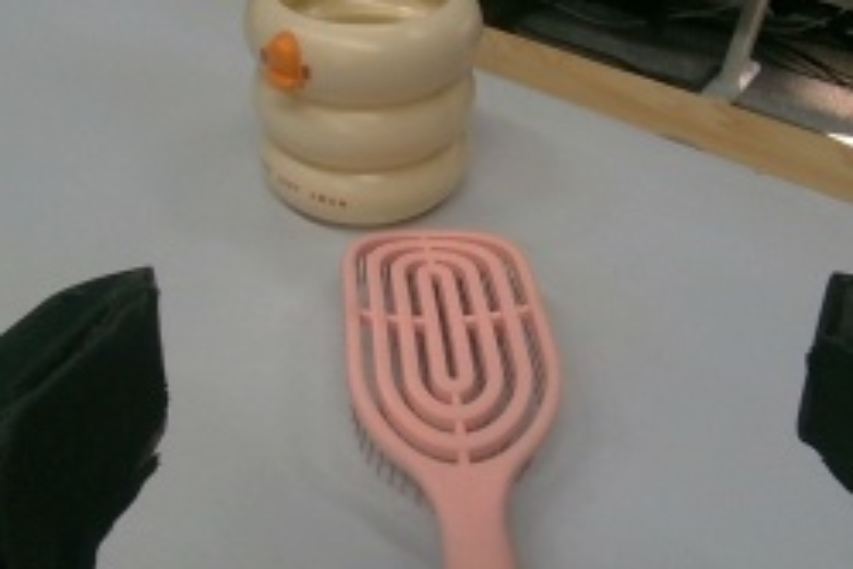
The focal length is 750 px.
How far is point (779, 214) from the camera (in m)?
0.371
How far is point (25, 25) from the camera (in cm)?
49.3
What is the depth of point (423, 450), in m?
0.235
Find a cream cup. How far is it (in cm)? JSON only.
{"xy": [385, 1], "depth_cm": 34.5}
